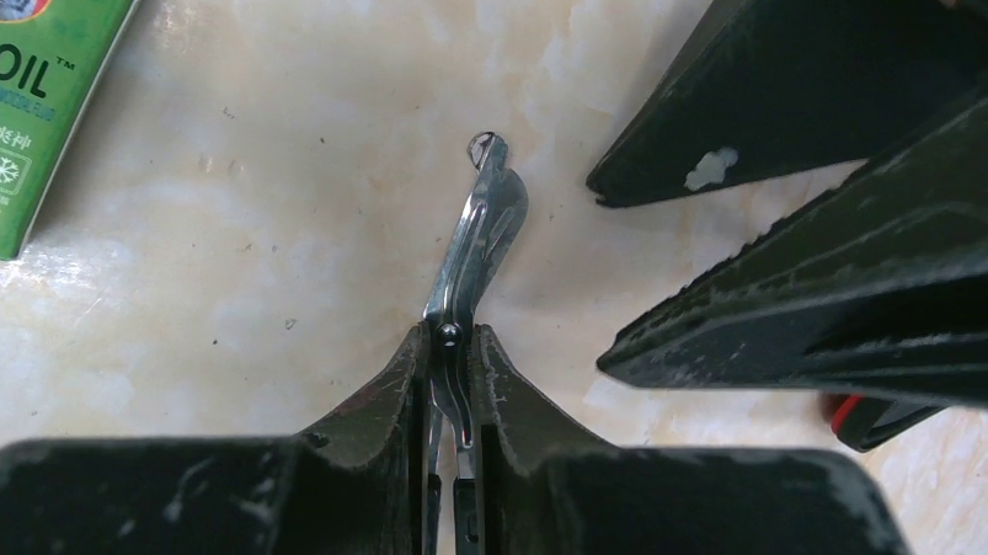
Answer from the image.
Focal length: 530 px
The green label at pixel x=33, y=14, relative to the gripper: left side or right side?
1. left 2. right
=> 1
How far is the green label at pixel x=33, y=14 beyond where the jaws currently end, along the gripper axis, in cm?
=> 0.5 cm
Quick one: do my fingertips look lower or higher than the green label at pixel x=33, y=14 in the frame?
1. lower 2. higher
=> 1
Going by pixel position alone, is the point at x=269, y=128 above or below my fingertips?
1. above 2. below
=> 1
